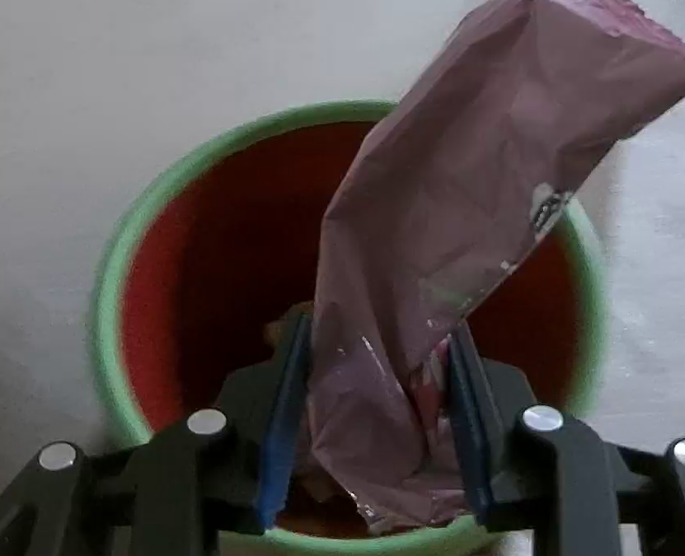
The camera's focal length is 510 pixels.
Q: the pink wrapper near (x=488, y=175) or the bin near (x=583, y=340) nearer to camera
A: the pink wrapper
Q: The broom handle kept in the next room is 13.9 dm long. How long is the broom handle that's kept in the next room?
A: The broom handle is 13.9 dm long.
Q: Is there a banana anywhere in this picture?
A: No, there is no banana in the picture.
Q: At what distance from the camera does the spot at pixel (x=295, y=143) appear (centimeters)? A rough figure will do.
A: roughly 30 centimeters
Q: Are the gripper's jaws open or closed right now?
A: The gripper is partly open, with a gap between its two jaws.
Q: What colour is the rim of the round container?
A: The rim is light green.
Q: Give me the range from the camera to the spot at pixel (x=380, y=7). (in centimeters) A rough figure will do.
A: roughly 56 centimeters
